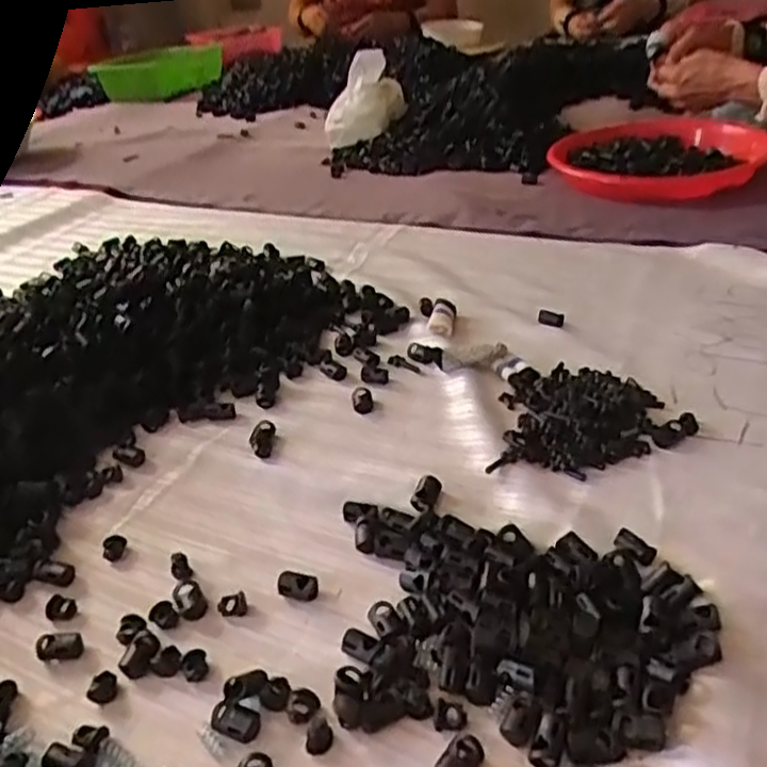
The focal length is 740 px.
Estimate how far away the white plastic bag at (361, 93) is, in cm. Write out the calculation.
Endpoints: (365, 49), (365, 141)
Real size: about 12.1 cm
Apparent size = 141 - 49 = 92 px
Distance = focal length * real size / apparent size = 740 * 12.1 / 92 = 97.3 cm
